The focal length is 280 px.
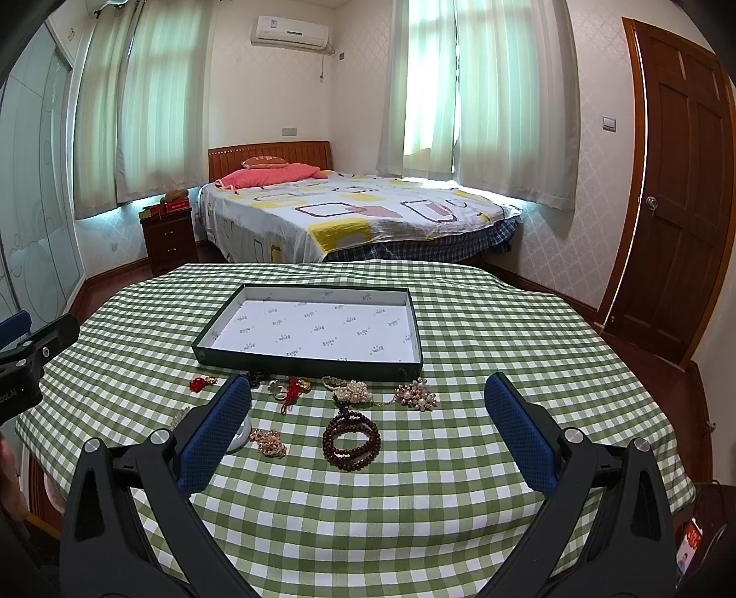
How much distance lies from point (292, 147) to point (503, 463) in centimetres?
307.3

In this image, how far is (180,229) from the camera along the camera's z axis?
1895mm

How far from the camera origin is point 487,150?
155.0 centimetres

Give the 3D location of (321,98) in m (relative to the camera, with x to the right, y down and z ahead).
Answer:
(-0.529, -2.233, 2.592)

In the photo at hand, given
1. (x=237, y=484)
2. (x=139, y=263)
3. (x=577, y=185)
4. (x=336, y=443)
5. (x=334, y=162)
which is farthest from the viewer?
(x=334, y=162)

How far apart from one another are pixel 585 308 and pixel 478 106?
149.0 cm

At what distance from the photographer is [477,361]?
40.1 centimetres

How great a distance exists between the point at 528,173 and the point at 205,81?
2673 millimetres

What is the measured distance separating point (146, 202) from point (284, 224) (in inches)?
80.83

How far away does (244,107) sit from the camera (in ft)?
7.014

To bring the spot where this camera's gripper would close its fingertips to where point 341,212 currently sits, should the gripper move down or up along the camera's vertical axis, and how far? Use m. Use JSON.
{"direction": "up", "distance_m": 0.341}

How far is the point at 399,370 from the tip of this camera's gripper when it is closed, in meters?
0.237

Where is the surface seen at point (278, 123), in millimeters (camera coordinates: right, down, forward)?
(-935, -1800, 2436)

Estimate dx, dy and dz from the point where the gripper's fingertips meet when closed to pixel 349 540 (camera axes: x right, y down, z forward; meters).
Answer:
(-0.017, 0.176, 0.050)

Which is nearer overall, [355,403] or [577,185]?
[355,403]

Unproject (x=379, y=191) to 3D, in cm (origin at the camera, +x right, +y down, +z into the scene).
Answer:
(6.5, -61.0, 156.8)

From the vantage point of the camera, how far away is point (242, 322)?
47.5cm

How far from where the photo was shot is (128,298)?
534mm

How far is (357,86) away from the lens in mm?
2281

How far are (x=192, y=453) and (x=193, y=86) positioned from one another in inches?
113.08

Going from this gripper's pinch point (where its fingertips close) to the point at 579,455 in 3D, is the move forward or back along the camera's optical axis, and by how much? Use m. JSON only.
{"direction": "back", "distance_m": 0.076}

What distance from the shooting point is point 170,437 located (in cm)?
6.0

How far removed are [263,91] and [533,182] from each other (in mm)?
2595

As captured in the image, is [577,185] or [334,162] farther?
[334,162]

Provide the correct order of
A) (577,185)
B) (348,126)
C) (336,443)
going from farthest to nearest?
(348,126)
(577,185)
(336,443)

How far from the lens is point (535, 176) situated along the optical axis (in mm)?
1404

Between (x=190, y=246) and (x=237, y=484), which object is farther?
(x=190, y=246)
